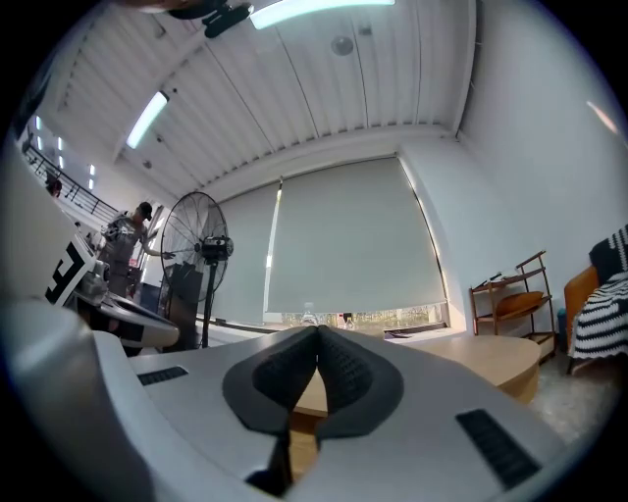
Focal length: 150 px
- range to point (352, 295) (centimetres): 138.4
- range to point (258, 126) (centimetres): 182.1
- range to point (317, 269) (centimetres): 159.5
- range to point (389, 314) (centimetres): 136.6
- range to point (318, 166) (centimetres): 218.1
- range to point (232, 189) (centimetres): 260.0
